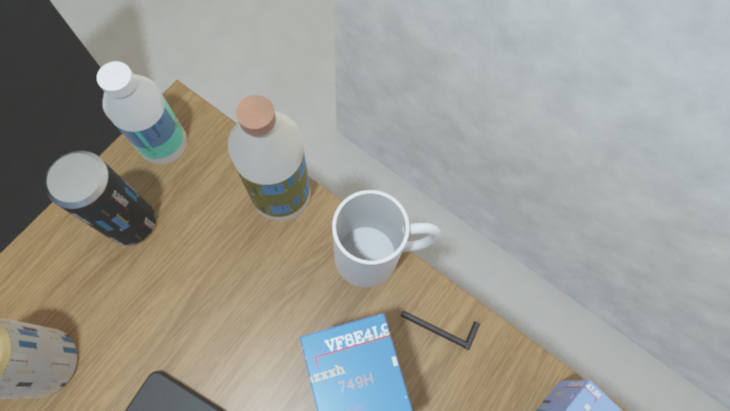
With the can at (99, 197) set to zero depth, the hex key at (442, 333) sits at 9 centimetres.
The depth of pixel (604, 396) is 48 centimetres.
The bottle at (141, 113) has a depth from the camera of 52 centimetres.
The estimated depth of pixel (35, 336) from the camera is 48 centimetres.
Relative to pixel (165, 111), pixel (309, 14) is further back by 91 centimetres.
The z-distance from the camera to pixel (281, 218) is 59 centimetres.
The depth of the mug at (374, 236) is 59 centimetres.
